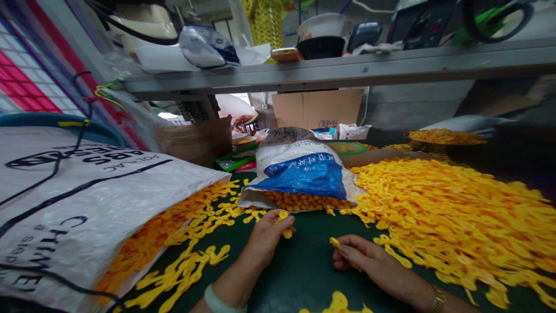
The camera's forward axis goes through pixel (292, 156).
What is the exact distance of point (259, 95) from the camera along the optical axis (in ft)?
7.401

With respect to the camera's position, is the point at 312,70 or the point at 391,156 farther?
the point at 391,156

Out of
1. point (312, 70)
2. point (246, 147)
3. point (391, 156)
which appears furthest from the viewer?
point (246, 147)

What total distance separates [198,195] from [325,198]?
43.9cm

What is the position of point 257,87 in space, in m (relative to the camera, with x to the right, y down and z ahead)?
(-0.156, -0.404, 0.606)

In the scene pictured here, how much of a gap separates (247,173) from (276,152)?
0.243 meters

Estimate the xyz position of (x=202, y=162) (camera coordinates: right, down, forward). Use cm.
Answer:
(-41.5, 3.7, 63.1)

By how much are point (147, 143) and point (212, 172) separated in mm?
264

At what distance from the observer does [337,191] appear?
0.371 m

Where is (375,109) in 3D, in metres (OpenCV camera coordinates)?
(1.263, -0.947, 2.111)

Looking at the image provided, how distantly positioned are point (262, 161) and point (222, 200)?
22.8 centimetres

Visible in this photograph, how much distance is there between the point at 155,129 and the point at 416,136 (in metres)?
1.272

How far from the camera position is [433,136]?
77.2 centimetres

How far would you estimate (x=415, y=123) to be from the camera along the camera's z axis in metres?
2.004

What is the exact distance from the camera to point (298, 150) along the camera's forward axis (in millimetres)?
465

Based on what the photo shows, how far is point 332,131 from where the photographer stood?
6.034ft

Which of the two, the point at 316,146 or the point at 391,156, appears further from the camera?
the point at 391,156

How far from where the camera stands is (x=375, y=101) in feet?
6.648

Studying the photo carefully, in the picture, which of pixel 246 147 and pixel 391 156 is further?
pixel 246 147

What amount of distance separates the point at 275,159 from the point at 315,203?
23.4 centimetres

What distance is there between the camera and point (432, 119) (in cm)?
195.1

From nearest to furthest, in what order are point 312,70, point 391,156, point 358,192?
point 312,70 < point 358,192 < point 391,156

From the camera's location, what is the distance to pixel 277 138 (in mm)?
601
